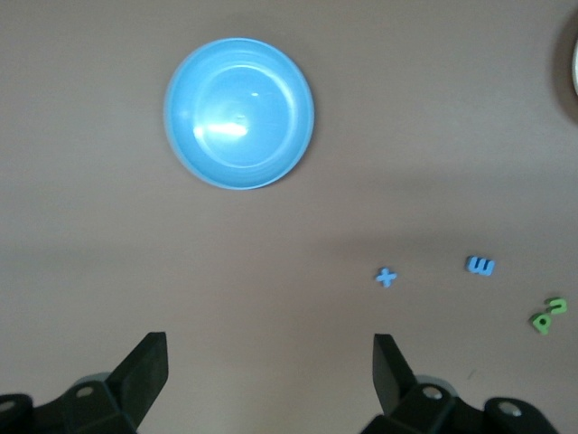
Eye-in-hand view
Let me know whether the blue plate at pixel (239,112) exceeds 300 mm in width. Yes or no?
no

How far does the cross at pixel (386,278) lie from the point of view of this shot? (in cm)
It's about 53.4 cm away.

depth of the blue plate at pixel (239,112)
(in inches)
19.3 in.

